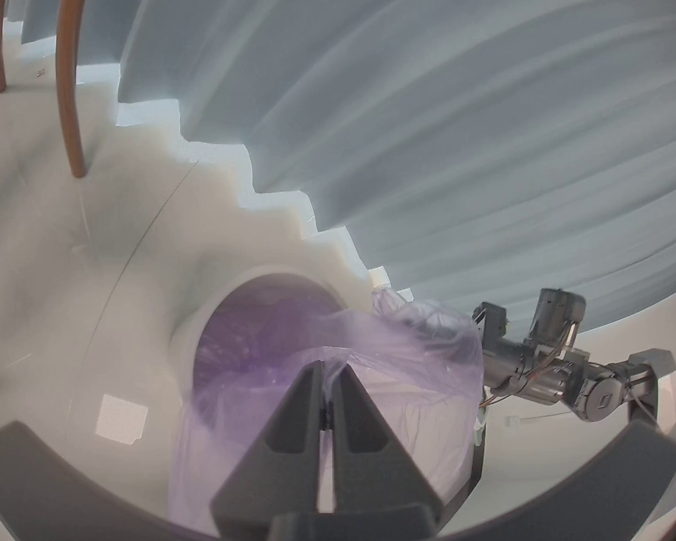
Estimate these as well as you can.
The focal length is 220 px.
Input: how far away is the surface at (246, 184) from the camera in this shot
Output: 51.4 centimeters.
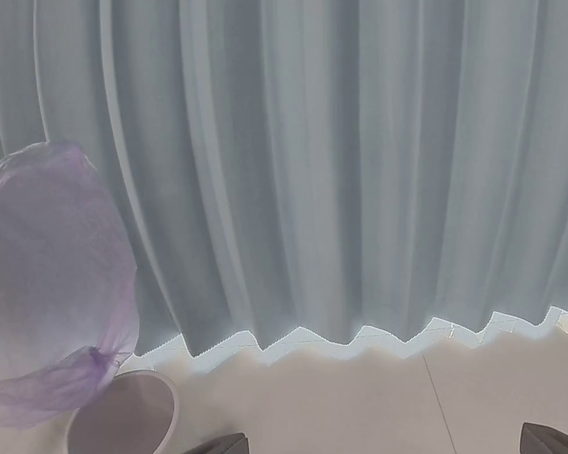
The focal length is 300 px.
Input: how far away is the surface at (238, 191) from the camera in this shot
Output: 66.5 centimeters.
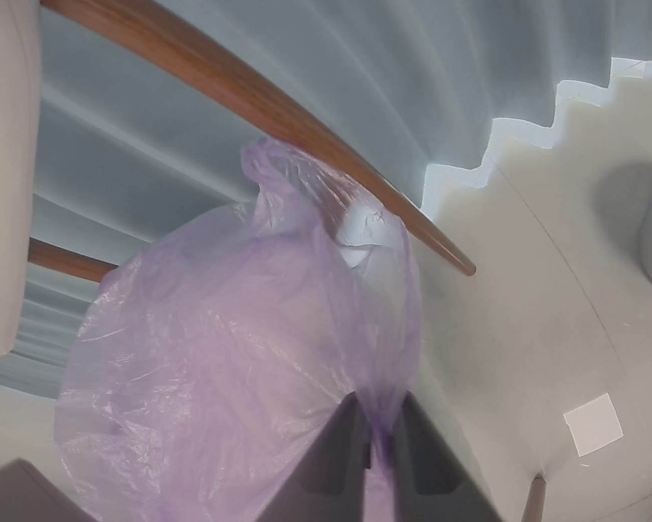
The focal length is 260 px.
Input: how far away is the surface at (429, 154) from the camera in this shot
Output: 47.4 centimeters.
